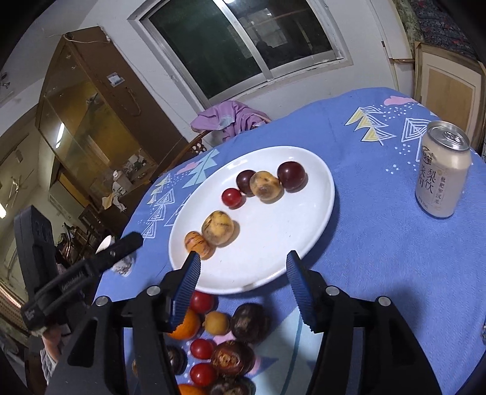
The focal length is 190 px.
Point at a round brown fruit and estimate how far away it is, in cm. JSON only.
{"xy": [265, 187], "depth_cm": 25.1}
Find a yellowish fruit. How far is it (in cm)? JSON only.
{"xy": [218, 227], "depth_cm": 23.7}
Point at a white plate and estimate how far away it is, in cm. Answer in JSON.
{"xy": [292, 222], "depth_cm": 22.5}
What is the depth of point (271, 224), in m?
0.24
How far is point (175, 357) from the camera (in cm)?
15.8
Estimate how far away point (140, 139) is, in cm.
102.1
